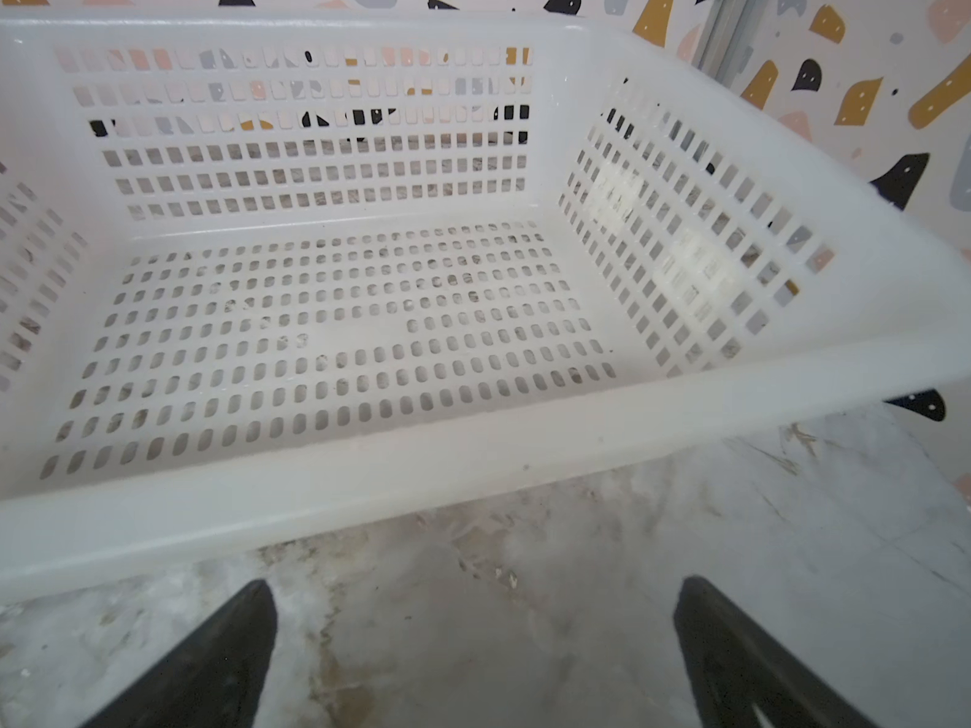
How big is the gap between the gripper tips and the white basket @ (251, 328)? Reply in plain English.

0.180 meters.

